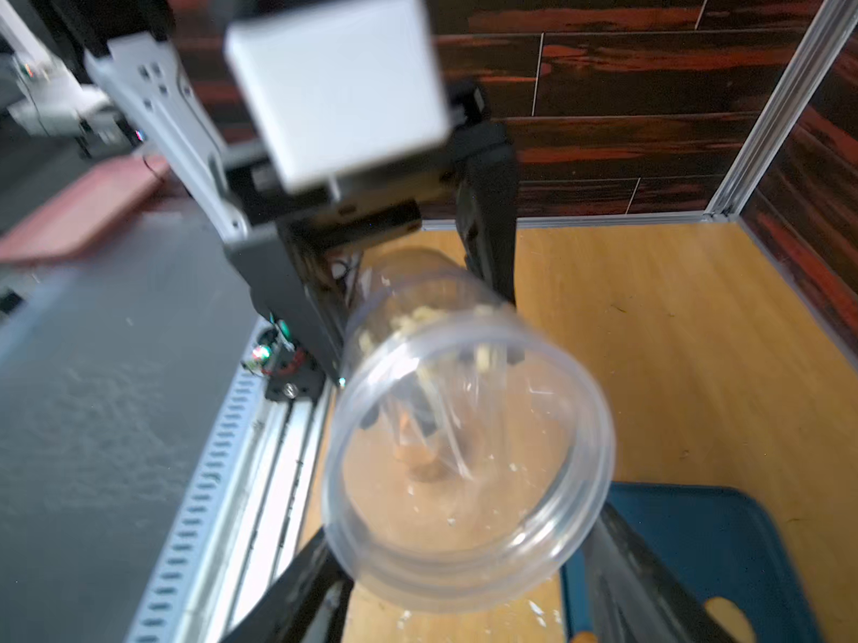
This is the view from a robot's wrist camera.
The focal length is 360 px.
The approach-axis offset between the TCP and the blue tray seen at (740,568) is fifteen centimetres.
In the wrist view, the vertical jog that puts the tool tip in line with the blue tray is twenty-seven centimetres down.
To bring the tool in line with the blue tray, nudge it right.
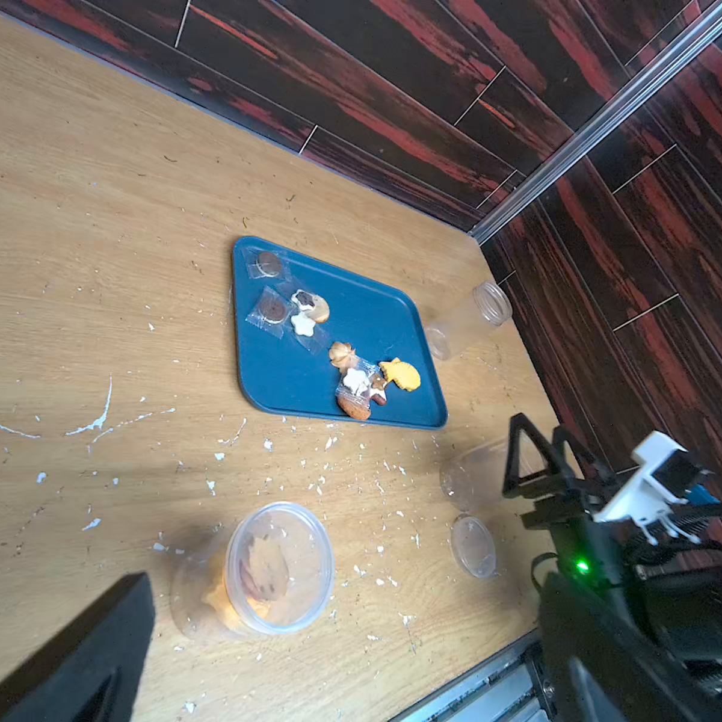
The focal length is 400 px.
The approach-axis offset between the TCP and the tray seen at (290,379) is thirty-three centimetres.
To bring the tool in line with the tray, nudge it left.
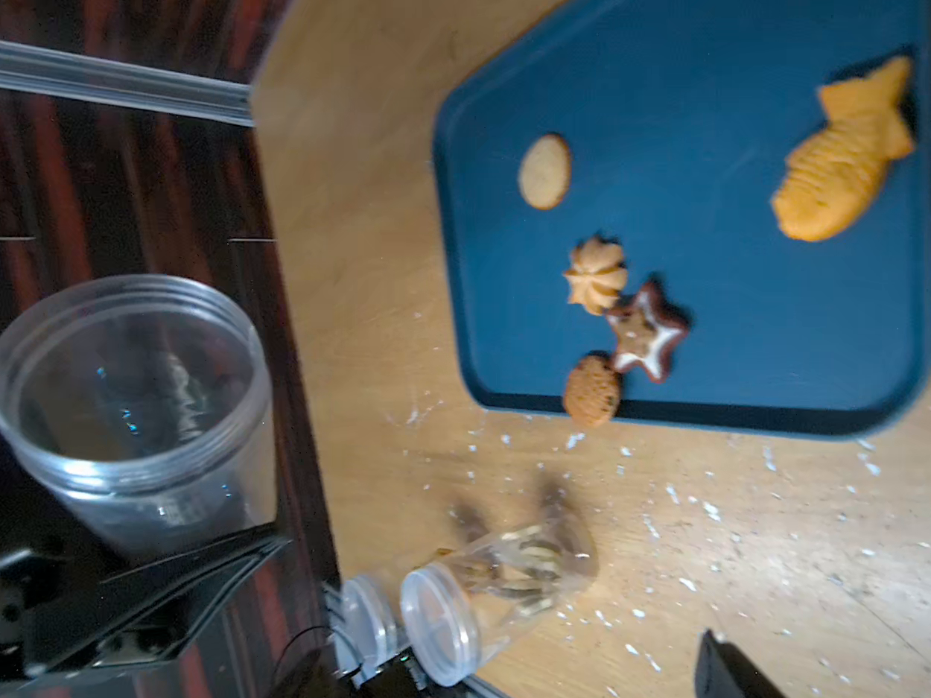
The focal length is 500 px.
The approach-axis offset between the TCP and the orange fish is fourteen centimetres.
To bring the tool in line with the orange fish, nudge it right.
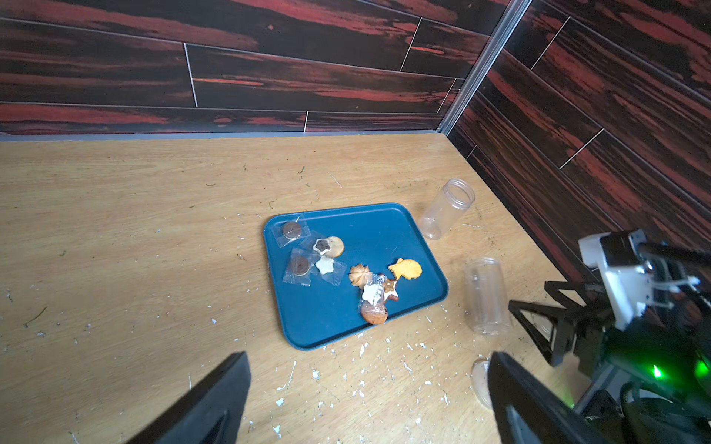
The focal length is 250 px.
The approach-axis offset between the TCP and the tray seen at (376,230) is thirty-nine centimetres.
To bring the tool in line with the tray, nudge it right.
